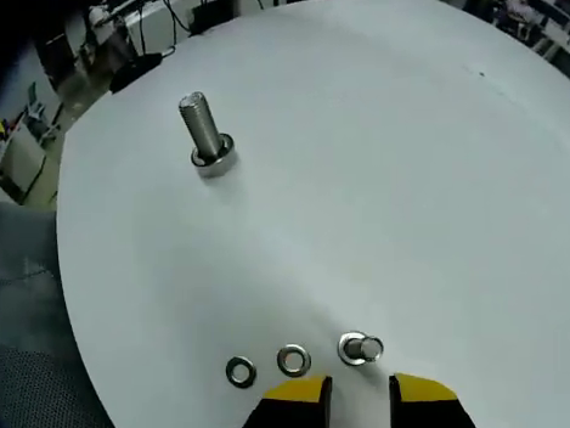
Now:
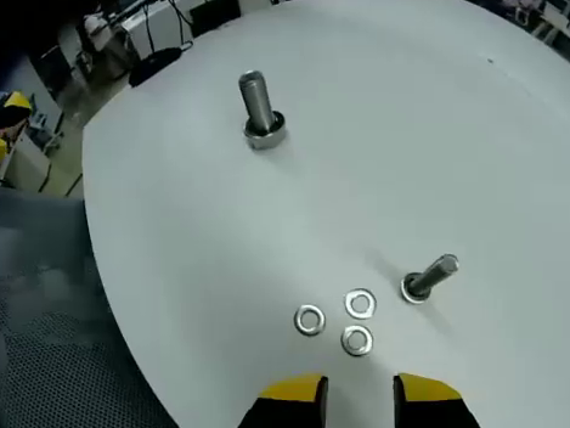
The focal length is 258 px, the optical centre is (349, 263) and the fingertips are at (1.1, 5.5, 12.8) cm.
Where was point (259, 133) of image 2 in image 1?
[207, 159]
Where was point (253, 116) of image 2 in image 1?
[198, 142]
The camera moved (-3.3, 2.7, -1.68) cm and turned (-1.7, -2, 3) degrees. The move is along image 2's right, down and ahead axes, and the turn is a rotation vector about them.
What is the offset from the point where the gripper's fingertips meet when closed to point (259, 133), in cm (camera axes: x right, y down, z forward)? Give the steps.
In image 1: (207, 159)
Lens distortion: too large to triangulate
Depth ≈ 17.9 cm
Right of the camera ≈ -7.3 cm
Down from the camera ≈ -10.5 cm
Offset = (right, down, depth) - fingertips = (-7.3, -10.5, 17.9) - (1.1, 5.5, 12.8) = (-8.4, -16.0, 5.1) cm
Between the fingers? no
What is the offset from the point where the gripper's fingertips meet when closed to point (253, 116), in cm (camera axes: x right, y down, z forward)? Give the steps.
In image 1: (198, 142)
Lens distortion: too large to triangulate
Depth ≈ 16.6 cm
Right of the camera ≈ -7.5 cm
Down from the camera ≈ -11.4 cm
Offset = (right, down, depth) - fingertips = (-7.5, -11.4, 16.6) - (1.1, 5.5, 12.8) = (-8.6, -16.9, 3.8) cm
Between the fingers? no
